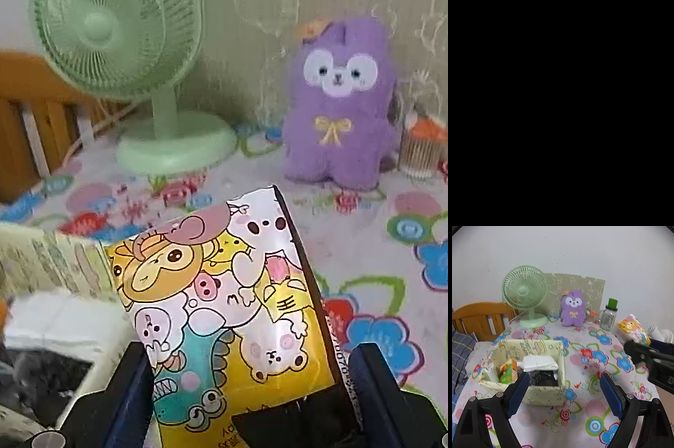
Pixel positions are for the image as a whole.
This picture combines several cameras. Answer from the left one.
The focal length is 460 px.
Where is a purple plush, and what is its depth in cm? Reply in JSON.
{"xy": [335, 116], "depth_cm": 51.8}
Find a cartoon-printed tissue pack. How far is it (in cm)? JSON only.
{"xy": [234, 324], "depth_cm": 10.4}
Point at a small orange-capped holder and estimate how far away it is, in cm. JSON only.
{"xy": [422, 149], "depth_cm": 54.4}
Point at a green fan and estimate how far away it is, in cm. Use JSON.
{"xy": [123, 41], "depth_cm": 44.2}
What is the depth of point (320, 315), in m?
0.108
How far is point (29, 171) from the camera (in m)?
0.948
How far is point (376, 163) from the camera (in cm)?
53.1
